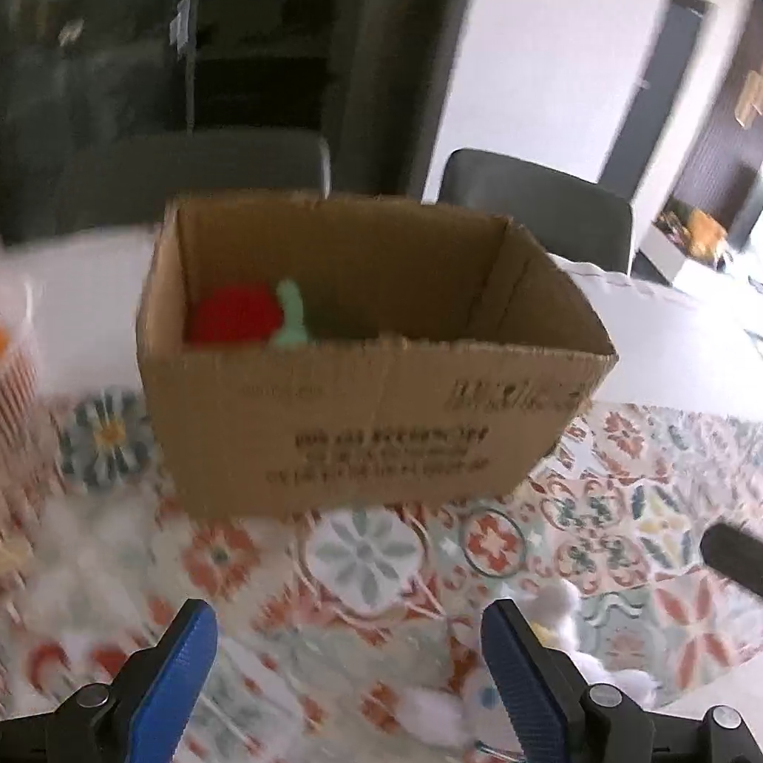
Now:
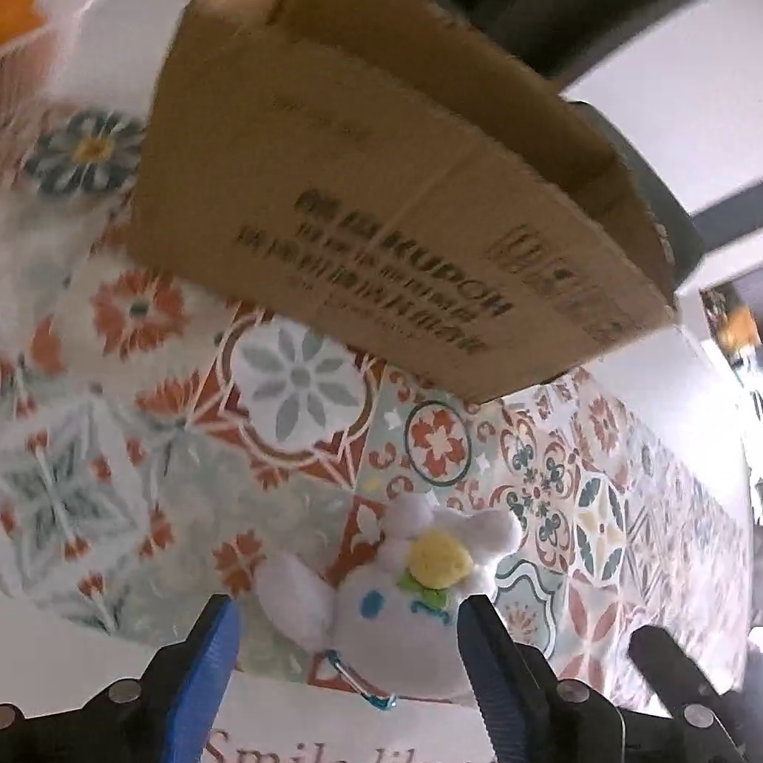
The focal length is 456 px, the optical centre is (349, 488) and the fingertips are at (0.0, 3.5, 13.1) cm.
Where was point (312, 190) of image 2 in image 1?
[301, 432]
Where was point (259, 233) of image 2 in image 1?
[280, 472]
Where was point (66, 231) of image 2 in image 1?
[130, 516]
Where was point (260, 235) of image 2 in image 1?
[282, 473]
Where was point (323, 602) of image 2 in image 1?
[454, 708]
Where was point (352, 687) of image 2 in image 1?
[504, 760]
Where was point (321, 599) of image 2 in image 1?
[452, 706]
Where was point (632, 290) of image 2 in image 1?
[567, 367]
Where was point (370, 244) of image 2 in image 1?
[364, 445]
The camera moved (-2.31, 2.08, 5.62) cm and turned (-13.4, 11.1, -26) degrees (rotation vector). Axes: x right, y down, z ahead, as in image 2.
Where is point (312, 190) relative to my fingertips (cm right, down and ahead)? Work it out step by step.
Match in image 1: (301, 432)
Lens distortion: too large to triangulate
Depth ≈ 14.4 cm
Right of the camera ≈ -1.4 cm
Down from the camera ≈ -11.2 cm
Offset = (right, down, depth) - fingertips = (-1.4, -11.2, 14.4) - (0.0, 3.5, 13.1) = (-1.4, -14.7, 1.3) cm
Between the fingers? no
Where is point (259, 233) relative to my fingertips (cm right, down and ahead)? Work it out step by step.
Match in image 1: (280, 472)
Lens distortion: too large to triangulate
Depth ≈ 17.1 cm
Right of the camera ≈ -3.9 cm
Down from the camera ≈ -11.0 cm
Offset = (right, down, depth) - fingertips = (-3.9, -11.0, 17.1) - (0.0, 3.5, 13.1) = (-3.9, -14.5, 4.0) cm
Between the fingers? no
